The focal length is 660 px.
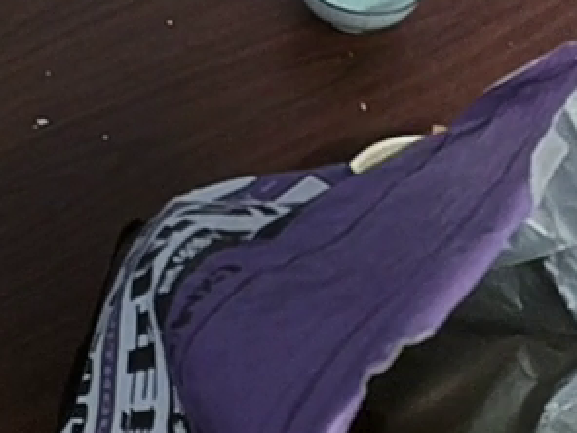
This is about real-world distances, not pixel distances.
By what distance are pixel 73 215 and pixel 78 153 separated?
0.052 metres

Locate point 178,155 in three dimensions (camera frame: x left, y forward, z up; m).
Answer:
(0.081, 0.477, 0.045)

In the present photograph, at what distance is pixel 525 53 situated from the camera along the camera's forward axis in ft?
1.784

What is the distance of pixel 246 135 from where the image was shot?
0.488 meters

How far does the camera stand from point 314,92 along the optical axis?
509 millimetres

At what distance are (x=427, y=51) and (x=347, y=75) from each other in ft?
0.252

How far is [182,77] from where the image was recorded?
50.8cm

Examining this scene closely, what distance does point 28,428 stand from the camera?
383mm

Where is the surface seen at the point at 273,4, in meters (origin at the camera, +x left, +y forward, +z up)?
(0.012, 0.548, 0.183)

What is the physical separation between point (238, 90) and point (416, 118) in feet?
0.463

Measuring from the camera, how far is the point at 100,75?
50.5cm

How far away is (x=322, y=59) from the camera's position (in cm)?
52.5

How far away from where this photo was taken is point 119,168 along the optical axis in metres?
0.469

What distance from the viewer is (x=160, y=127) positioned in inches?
19.15

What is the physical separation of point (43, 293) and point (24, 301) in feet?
0.049

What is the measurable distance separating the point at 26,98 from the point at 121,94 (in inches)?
3.14

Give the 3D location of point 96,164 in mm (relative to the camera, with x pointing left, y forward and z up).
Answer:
(142, 469, 37)
